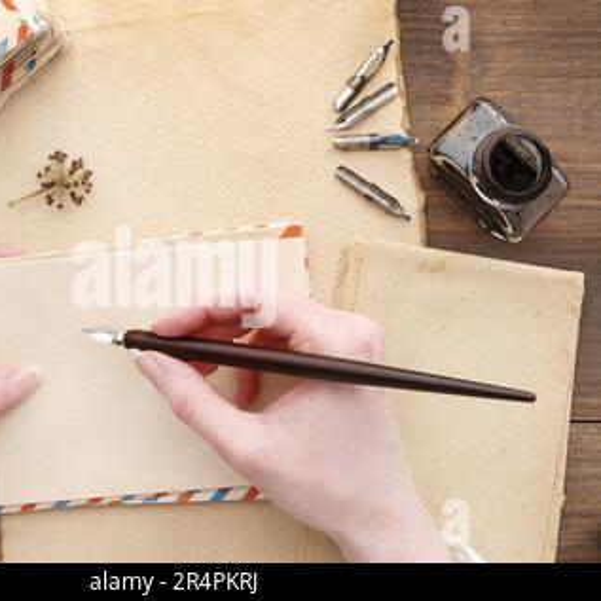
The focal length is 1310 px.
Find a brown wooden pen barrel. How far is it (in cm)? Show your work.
Pixel: (313, 368)
Opposite edges: (124, 338), (533, 399)
Apparent size = √((533 − 124)² + (399 − 338)²) = 414 px
True size ≈ 16.2 cm
Depth = focal length × true size ÷ apparent size = 1310 × 16.2 ÷ 414 = 51.3 cm
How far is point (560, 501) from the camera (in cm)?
60.0
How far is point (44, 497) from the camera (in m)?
0.603
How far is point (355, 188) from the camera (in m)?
0.603
